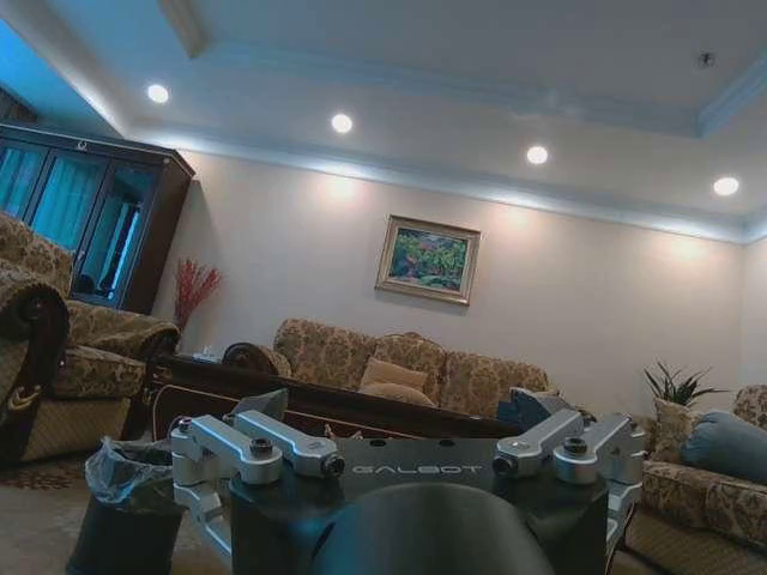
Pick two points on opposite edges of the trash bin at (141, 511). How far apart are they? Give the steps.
Actual size ≈ 20.2 cm
Opposite edges: (89, 502), (180, 519)
Size in the image = √((180 - 89)² + (519 - 502)²) = 93 px
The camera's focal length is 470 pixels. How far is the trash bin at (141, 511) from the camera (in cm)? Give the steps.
Depth = focal length · actual size / size in the image = 470 · 20.2 / 93 = 102.1 cm
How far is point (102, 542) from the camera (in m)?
0.980
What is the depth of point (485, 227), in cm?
400.9
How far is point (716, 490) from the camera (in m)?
1.691
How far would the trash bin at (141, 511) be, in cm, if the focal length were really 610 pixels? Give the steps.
Depth = focal length · actual size / size in the image = 610 · 20.2 / 93 = 132.5 cm
